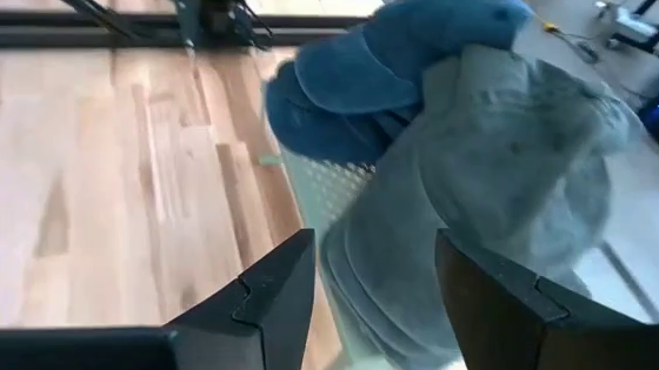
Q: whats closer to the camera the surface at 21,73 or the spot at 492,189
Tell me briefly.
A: The spot at 492,189.
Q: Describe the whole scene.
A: Two dark gripper fingers reach in from the bottom of the view towards a pile of soft fabric items, one blue and one grey-green. The fabric rests on a pale green, perforated surface, which may be a basket or tray, beside a light wooden tabletop. Dark bars and some cables can be seen in the background.
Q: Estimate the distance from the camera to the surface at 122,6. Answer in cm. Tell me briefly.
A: I'd say 69.1 cm.
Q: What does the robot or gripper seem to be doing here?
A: Handling or sorting fabric items
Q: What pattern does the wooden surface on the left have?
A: Wood strips in lighter and darker tones
